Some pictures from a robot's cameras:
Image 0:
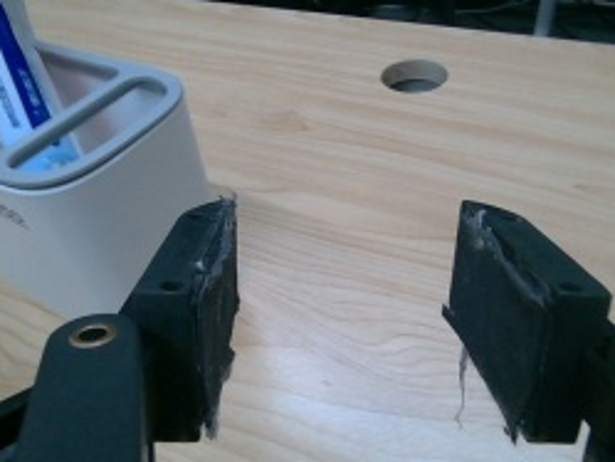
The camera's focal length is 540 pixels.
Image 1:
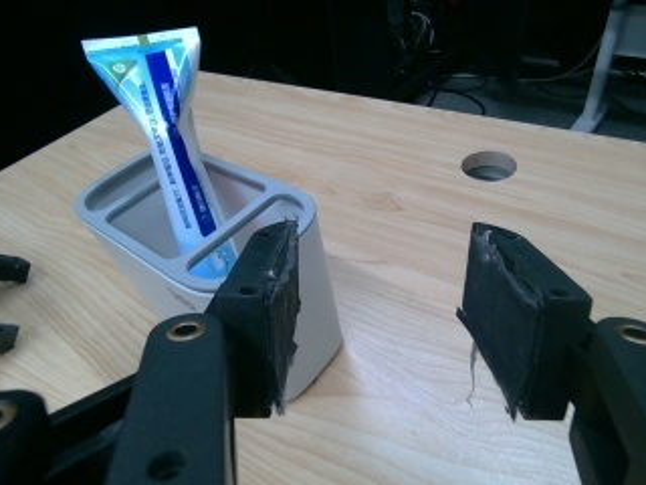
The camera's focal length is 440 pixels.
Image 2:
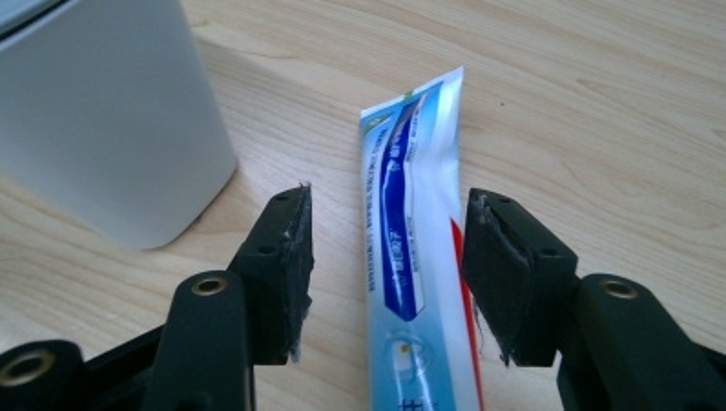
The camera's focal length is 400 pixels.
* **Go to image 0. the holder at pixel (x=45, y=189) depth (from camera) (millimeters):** 172
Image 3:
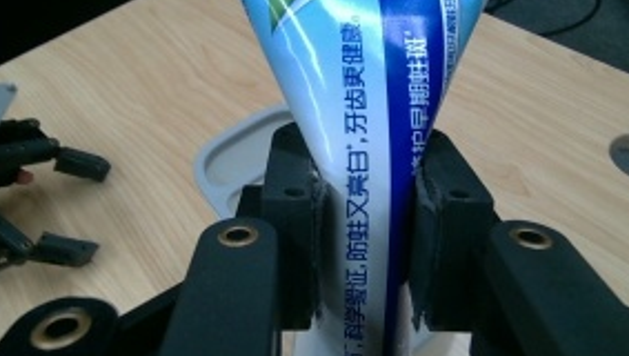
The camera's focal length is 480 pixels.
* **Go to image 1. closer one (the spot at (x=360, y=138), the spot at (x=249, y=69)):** spot at (x=360, y=138)
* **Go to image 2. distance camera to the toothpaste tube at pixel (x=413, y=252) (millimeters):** 147
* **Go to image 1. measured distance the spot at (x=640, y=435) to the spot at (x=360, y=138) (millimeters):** 449
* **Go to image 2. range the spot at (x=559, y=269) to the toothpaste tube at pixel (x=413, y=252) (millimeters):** 77
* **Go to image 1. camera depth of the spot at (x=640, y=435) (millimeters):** 51
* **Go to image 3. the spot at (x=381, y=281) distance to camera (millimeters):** 90
